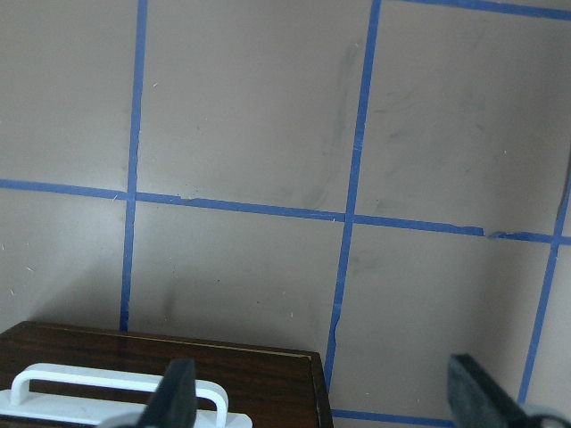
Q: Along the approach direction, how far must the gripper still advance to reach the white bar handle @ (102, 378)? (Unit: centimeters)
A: 15.2 centimeters along the approach axis.
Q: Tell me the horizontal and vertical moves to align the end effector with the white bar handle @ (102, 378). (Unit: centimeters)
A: Shift it 15.6 centimeters to the left and 8.3 centimeters down.
